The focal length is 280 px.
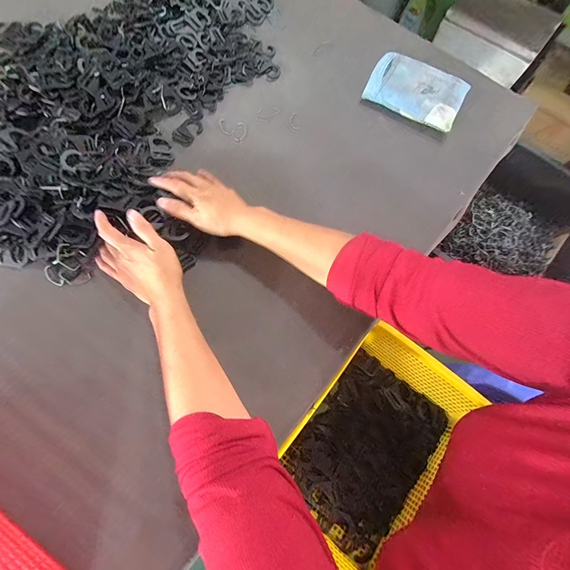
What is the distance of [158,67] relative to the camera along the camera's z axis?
47.3cm

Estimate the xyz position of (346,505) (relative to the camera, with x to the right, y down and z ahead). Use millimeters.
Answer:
(88, 319, 400)

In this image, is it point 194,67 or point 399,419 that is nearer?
point 399,419

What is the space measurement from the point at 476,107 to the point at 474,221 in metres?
0.206

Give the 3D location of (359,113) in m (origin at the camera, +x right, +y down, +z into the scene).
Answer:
(0.134, -0.309, 0.499)

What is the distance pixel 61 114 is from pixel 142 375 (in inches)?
16.18

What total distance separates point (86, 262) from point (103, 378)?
0.516 feet

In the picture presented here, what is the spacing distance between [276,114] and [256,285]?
0.319 meters

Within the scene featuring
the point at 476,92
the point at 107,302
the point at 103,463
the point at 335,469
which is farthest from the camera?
the point at 476,92

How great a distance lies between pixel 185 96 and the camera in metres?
0.476

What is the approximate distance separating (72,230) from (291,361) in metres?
0.344

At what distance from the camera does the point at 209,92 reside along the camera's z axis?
483mm

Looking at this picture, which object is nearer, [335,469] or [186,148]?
[335,469]

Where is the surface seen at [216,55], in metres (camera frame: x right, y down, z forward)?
(-0.125, -0.414, 0.500)

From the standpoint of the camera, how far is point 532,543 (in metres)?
0.148

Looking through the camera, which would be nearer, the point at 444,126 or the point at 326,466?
the point at 326,466

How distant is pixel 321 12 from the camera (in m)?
0.568

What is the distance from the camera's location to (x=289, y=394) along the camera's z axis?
0.343 meters

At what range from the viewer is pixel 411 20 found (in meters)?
1.359

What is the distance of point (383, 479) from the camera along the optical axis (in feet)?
1.353

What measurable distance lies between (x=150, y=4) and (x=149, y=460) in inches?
29.43

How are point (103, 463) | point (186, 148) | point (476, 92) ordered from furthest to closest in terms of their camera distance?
point (476, 92), point (186, 148), point (103, 463)

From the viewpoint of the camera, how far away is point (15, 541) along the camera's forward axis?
0.277 m
